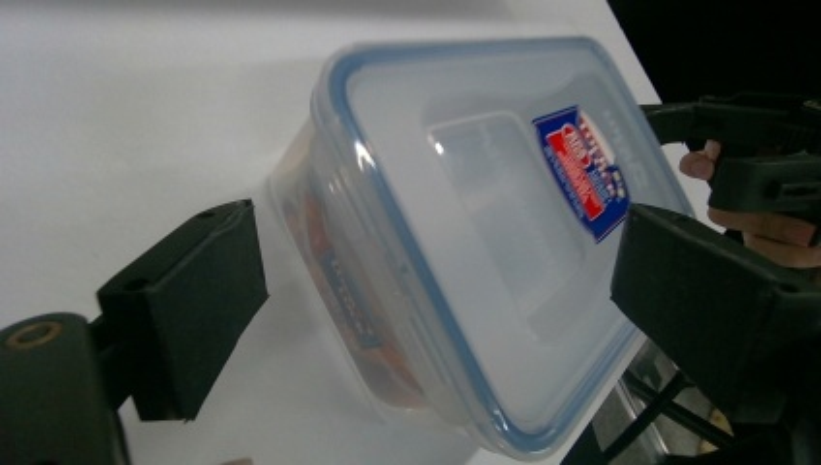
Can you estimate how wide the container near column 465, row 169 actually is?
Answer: ~12.1 cm
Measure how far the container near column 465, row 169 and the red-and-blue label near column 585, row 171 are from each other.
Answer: ~6.6 cm
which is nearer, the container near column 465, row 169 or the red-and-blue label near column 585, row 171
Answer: the container
